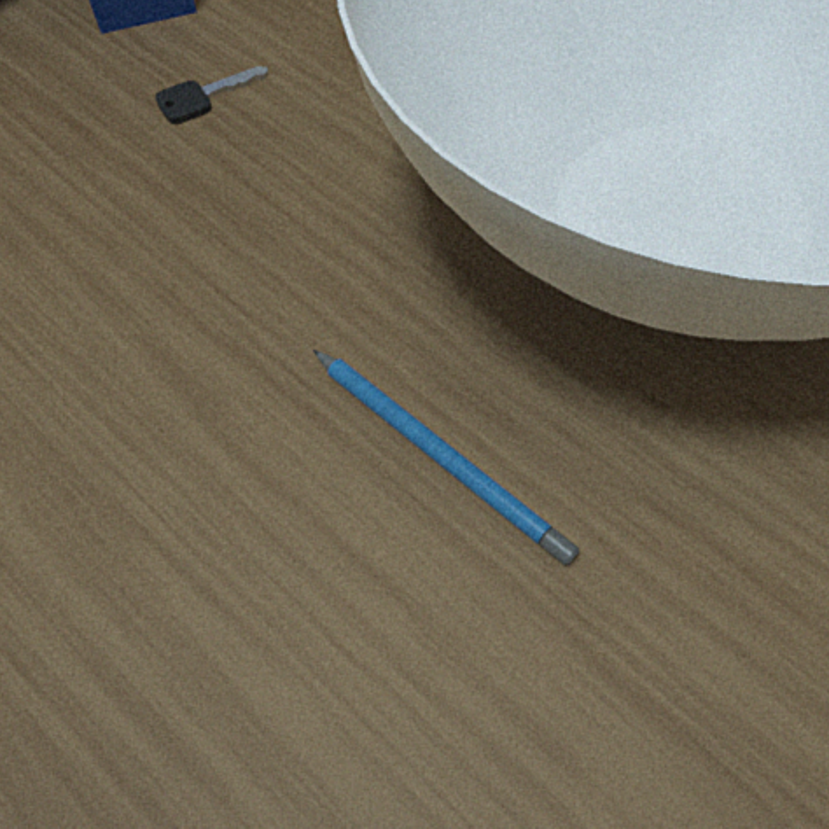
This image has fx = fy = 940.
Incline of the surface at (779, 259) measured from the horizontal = 0 deg
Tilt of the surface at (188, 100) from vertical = 90 deg
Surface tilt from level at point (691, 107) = 42 deg
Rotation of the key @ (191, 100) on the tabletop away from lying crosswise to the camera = 30 deg
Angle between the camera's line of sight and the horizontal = 58 deg
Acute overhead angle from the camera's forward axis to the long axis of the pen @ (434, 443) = 43 deg
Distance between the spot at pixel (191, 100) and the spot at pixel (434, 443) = 20.1 centimetres
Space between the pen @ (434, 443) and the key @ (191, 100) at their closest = 13.8 centimetres
